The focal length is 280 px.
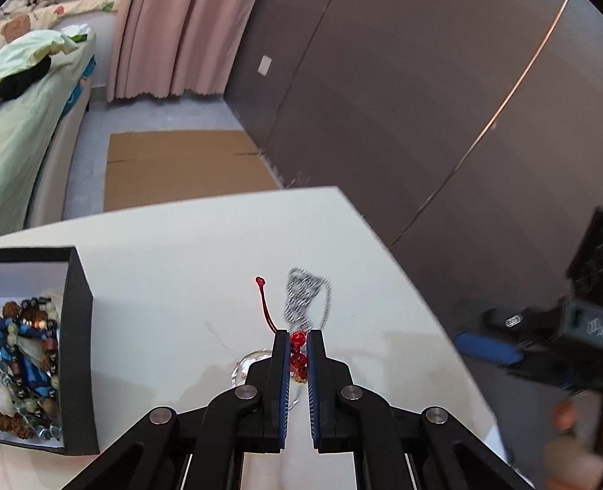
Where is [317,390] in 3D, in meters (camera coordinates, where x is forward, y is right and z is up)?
(0.082, 0.005, -0.048)

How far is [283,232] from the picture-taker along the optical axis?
285 millimetres

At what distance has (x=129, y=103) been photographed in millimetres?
1197

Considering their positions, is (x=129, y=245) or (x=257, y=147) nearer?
(x=129, y=245)

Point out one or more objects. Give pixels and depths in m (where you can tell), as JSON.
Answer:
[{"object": "white table", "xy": [169, 278], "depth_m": 0.202}, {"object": "black box", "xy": [77, 314], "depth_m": 0.120}, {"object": "red beaded bracelet", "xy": [297, 350]}, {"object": "silver chain necklace", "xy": [305, 298]}]

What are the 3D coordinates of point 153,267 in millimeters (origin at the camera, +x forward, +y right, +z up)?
(203, -121, -16)

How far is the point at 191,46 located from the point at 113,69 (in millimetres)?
429

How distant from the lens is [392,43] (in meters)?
0.60

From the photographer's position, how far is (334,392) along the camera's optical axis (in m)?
0.08

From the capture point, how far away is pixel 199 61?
121.7cm

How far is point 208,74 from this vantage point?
1.31m

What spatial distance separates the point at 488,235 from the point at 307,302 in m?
0.49

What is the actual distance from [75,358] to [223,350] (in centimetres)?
10.6

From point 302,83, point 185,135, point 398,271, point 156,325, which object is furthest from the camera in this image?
point 185,135

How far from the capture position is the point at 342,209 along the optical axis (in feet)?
1.15

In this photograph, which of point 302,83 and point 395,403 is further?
point 302,83

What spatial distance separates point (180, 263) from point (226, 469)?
0.640 ft

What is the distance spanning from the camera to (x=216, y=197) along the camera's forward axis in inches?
11.08
